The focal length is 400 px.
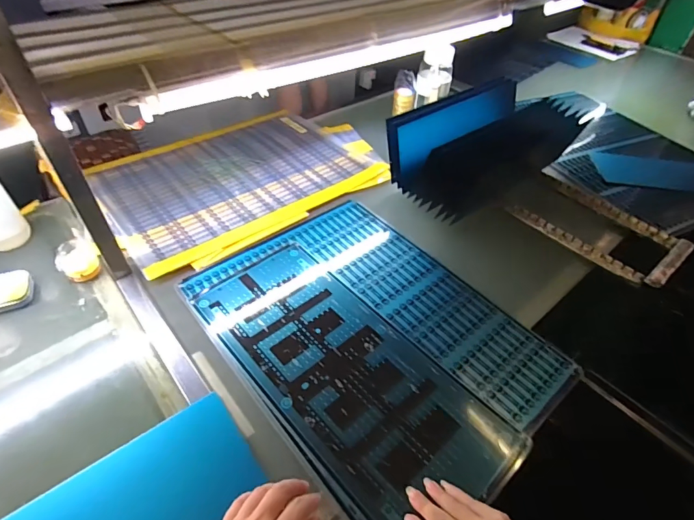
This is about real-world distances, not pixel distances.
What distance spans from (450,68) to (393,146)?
29.4 centimetres

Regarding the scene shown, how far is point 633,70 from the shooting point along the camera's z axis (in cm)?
157.5

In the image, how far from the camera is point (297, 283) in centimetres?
103.4

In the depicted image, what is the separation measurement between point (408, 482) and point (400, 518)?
1.52 inches

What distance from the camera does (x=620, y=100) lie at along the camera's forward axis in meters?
1.63

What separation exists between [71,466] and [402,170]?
721 millimetres

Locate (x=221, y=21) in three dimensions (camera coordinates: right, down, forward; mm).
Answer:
(-215, -409, 690)

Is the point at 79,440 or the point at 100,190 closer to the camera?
the point at 79,440

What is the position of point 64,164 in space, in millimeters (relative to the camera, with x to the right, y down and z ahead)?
(-367, -124, 523)

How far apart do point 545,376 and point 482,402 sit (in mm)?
114

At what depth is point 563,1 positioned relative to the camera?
3.276ft

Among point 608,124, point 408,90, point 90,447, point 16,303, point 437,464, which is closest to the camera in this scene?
point 437,464

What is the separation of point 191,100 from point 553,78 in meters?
1.26

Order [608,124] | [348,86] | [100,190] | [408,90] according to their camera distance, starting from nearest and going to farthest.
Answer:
[100,190] → [408,90] → [608,124] → [348,86]

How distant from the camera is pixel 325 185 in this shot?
87.6cm

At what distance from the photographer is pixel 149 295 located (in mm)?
658

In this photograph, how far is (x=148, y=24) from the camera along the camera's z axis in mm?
652

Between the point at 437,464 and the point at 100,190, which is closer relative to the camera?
the point at 437,464

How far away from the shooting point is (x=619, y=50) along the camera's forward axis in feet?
5.08

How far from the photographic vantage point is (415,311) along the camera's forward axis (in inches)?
25.94

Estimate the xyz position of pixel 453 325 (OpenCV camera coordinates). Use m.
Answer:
(0.170, 0.104, 0.643)

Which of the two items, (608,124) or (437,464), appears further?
(608,124)

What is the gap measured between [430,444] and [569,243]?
1.616 feet
